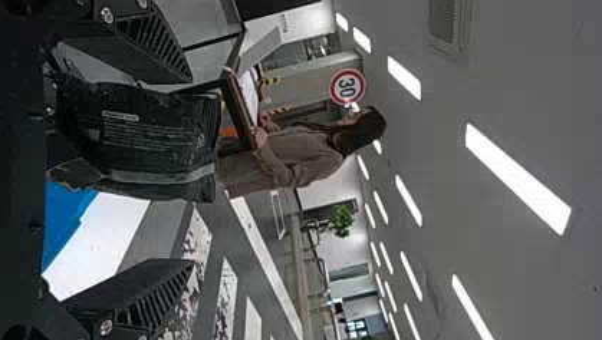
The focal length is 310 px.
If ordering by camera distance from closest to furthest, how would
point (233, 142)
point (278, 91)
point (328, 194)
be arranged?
1. point (233, 142)
2. point (278, 91)
3. point (328, 194)

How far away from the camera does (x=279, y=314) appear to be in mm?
4541

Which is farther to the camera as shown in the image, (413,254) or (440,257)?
(413,254)

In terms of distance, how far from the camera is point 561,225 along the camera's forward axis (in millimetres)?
2075

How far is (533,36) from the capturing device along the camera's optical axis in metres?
2.024

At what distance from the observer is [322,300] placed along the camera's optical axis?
7.776m

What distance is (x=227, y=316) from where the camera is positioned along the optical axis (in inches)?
118.09

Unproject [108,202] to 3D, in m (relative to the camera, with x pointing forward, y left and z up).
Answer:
(0.665, 0.408, -0.070)

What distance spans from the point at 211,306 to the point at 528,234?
2737mm

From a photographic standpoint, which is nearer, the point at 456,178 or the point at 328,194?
the point at 456,178

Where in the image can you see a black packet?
(151,138)

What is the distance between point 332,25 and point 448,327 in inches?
286.09

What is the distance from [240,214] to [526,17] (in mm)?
3628

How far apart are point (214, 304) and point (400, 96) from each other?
164.67 inches

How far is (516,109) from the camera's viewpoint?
2.348m

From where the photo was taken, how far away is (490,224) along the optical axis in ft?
10.191

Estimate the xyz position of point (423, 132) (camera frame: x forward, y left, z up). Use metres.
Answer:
(4.481, -1.772, 0.542)

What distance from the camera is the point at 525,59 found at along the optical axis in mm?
2146
